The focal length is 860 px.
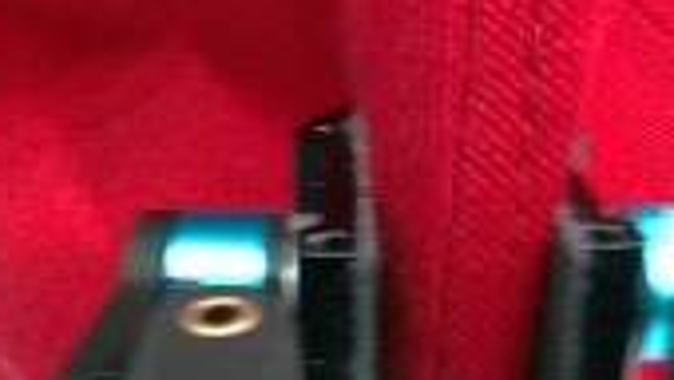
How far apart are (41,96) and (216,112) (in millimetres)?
30

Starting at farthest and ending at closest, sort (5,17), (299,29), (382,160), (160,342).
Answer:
(5,17) → (299,29) → (382,160) → (160,342)

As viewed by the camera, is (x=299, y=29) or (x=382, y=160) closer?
(x=382, y=160)

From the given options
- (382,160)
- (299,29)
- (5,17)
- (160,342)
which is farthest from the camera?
(5,17)

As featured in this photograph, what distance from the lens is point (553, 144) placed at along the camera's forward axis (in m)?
0.084

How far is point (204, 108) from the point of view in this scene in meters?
0.132

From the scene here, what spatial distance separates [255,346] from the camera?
6.6 centimetres

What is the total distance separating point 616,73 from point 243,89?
0.052m

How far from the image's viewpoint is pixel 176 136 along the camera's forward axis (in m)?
0.132

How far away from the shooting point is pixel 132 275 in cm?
8.0

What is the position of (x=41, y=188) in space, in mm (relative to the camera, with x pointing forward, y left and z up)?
(131, 45, 0)

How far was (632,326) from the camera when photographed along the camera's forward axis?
82mm

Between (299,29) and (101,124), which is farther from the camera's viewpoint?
(101,124)

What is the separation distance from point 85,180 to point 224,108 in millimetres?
24

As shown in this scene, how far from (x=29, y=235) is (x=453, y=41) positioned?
0.074 metres

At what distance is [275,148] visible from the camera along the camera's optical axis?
0.413 ft

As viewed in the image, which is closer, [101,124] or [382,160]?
[382,160]

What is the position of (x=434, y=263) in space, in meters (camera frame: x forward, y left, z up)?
(0.087, -0.010, -0.007)

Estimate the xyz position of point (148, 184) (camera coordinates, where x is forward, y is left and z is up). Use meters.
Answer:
(0.131, 0.029, 0.001)

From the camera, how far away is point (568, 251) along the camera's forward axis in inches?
3.20

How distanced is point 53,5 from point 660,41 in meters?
0.090

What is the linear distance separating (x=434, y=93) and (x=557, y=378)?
3.0 centimetres

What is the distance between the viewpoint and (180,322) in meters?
0.069
